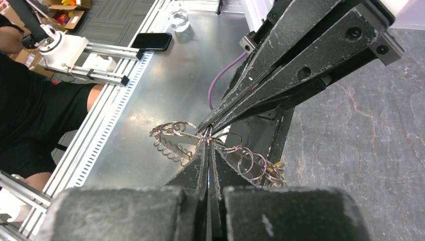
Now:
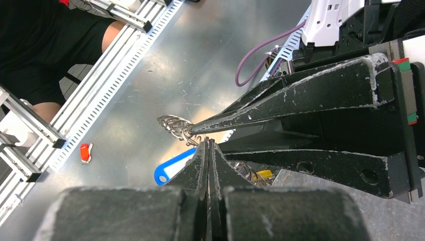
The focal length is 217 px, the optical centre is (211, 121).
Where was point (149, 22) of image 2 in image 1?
[125, 76]
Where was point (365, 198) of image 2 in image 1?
[362, 183]
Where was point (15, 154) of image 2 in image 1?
[8, 232]
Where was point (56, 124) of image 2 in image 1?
[49, 190]
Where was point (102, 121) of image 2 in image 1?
[95, 175]
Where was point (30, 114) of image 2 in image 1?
[22, 186]
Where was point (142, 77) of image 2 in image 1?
[126, 125]
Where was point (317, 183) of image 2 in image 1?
[313, 181]
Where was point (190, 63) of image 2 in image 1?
[168, 102]
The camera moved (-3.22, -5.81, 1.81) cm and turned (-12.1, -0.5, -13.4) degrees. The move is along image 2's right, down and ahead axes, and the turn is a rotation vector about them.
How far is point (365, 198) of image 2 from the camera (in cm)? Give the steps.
In image 1: (362, 183)
Lens distortion: small
With the camera's turn undone = (362, 183) rotated by (12.1, 0.5, 13.4) degrees = (344, 168)
Disparity in y = 168 − 198 = -30 px
Pixels from centre = 168 − 121 = 47 px
Depth = (focal length × move down − pixels from centre × move ahead) / disparity = (217 × (-5.81) − 47 × 1.81) / (-30) = (-1260.77 − 85.07) / (-30) = -1345.84 / (-30) = 44.9 cm
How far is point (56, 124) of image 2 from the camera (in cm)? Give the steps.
In image 1: (49, 190)
Lens distortion: small
With the camera's turn undone = (49, 190) rotated by (12.1, 0.5, 13.4) degrees = (50, 105)
Disparity in y = 105 − 124 = -19 px
Pixels from centre = 105 − 121 = -16 px
Depth = (focal length × move down − pixels from centre × move ahead) / disparity = (217 × (-5.81) − (-16) × 1.81) / (-19) = (-1260.77 − (-28.96)) / (-19) = -1231.81 / (-19) = 64.8 cm
